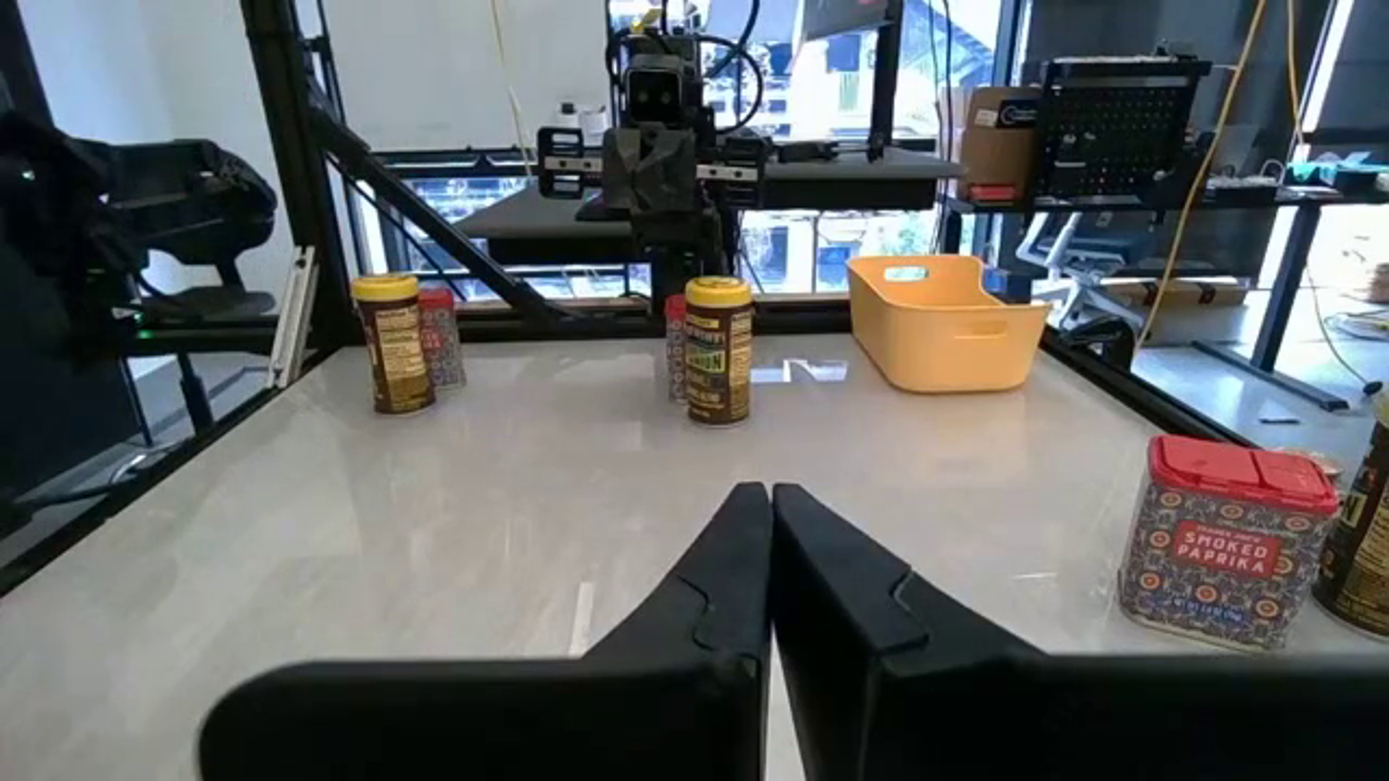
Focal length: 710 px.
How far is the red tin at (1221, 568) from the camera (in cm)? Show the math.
Actual size: about 8.9 cm
Endpoints: (1206, 638), (1249, 450)
Size in the image = sqrt((1249 - 1206)^2 + (638 - 450)^2) = 193 px
Distance = focal length * actual size / size in the image = 710 * 8.9 / 193 = 32.7 cm
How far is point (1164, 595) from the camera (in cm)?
32.8
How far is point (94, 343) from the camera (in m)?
0.731
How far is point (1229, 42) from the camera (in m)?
2.941
